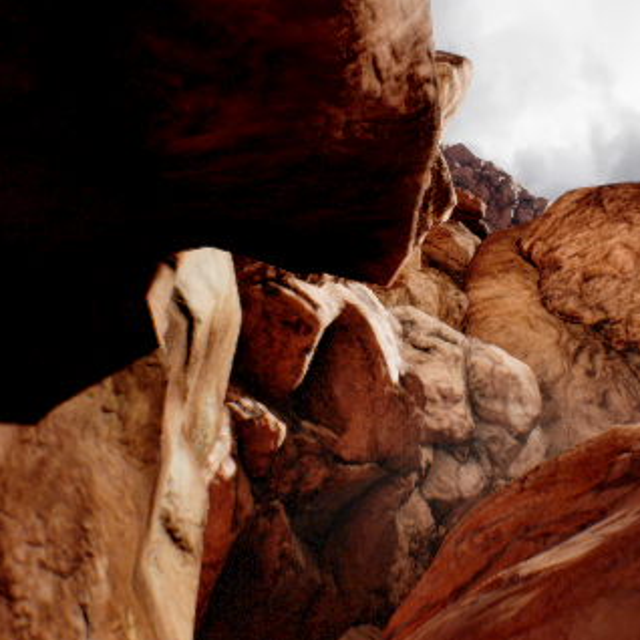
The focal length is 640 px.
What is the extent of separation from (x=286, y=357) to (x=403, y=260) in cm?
1640

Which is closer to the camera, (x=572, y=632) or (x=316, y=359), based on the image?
(x=572, y=632)

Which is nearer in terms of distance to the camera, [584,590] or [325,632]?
[584,590]

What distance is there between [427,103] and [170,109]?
1117 millimetres

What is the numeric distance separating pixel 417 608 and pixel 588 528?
3032mm

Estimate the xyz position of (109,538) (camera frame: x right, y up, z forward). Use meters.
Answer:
(-1.03, -1.08, 3.89)

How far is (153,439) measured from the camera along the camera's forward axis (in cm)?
447

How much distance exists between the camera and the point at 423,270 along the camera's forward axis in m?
43.9

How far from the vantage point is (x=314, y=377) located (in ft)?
72.7

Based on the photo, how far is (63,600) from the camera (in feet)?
11.5

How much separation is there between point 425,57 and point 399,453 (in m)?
20.5

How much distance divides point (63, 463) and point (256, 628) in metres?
19.7

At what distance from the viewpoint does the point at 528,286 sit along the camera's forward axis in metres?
41.2

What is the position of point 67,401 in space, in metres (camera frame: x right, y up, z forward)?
(-1.28, -0.38, 3.87)

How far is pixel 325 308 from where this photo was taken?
70.5 ft

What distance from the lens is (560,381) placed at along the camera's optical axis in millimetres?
39031

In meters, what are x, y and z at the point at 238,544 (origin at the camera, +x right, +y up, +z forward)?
(-1.93, -5.85, 19.62)

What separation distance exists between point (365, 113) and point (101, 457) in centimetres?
262

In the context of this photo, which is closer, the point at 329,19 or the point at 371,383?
the point at 329,19

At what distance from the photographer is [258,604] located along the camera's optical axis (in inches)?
822

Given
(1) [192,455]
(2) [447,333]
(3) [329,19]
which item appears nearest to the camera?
(3) [329,19]

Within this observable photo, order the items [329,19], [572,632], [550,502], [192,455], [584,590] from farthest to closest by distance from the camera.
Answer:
[550,502] → [192,455] → [584,590] → [572,632] → [329,19]

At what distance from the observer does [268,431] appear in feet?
64.4
